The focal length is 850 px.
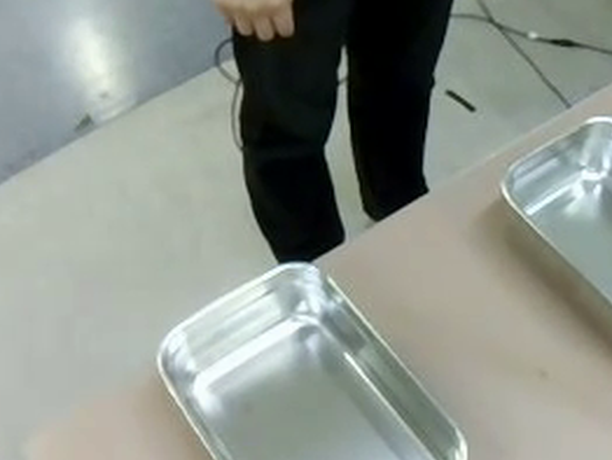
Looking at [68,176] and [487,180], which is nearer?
[487,180]

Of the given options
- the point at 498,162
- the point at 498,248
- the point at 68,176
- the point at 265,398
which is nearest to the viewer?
the point at 265,398

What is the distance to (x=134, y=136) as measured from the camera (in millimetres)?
1962

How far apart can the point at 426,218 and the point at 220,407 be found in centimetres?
21.4

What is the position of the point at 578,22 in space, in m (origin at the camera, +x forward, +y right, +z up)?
(2.093, 0.702, 0.550)

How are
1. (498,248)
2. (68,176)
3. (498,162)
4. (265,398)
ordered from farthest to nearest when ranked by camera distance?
(68,176) > (498,162) > (498,248) > (265,398)

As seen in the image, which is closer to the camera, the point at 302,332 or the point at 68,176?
the point at 302,332

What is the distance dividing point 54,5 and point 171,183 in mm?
790

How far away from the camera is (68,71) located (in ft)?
6.945

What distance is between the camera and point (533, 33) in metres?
2.073

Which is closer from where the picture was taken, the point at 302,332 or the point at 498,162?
the point at 302,332

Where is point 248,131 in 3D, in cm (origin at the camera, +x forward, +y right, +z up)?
(130.9, -9.0, 15.2)

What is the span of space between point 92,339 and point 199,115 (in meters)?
0.613

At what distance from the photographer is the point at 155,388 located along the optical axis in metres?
0.571

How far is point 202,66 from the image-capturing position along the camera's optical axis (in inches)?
81.94

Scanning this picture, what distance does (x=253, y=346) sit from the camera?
0.578m

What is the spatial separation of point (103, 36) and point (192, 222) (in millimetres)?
694

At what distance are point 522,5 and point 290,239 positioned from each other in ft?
3.442

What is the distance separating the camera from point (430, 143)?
1.884m

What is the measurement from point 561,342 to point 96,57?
1.805 m

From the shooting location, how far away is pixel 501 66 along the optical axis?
6.592 ft

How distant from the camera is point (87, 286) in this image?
173.3cm

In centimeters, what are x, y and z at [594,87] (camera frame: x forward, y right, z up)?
(195.4, 69.3, 35.1)
